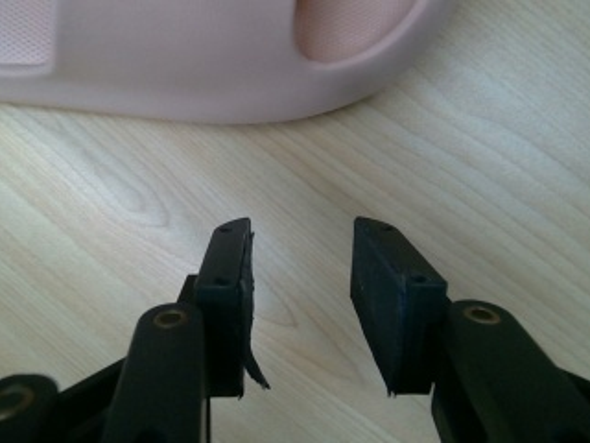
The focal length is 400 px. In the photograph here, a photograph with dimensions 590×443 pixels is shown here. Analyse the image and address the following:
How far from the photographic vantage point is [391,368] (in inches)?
3.05

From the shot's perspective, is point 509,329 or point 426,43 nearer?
point 509,329

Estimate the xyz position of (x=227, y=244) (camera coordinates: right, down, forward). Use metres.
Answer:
(-0.016, 0.005, 0.093)

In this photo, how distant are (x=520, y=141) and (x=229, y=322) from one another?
16.4 centimetres

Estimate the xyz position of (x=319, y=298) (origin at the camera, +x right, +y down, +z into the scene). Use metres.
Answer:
(0.011, 0.035, 0.187)

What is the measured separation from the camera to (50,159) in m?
0.187

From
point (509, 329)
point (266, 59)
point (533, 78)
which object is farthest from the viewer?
point (533, 78)

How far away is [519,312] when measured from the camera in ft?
0.609

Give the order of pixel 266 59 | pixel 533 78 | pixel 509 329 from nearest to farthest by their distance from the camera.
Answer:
1. pixel 509 329
2. pixel 266 59
3. pixel 533 78

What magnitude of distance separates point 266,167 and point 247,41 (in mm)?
62

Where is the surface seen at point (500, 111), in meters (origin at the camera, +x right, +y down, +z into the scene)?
(0.090, -0.048, 0.182)

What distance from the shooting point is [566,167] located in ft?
0.598

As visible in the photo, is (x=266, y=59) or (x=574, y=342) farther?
(x=574, y=342)

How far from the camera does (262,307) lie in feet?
0.616

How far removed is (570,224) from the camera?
0.183m

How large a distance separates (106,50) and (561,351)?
227 mm

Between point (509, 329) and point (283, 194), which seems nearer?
point (509, 329)

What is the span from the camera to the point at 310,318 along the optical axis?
18.8cm

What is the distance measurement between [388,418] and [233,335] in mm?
144

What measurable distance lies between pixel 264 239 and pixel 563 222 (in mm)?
133

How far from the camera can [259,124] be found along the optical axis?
18.4 cm

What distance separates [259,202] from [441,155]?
85 millimetres

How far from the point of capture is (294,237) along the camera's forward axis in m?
0.186
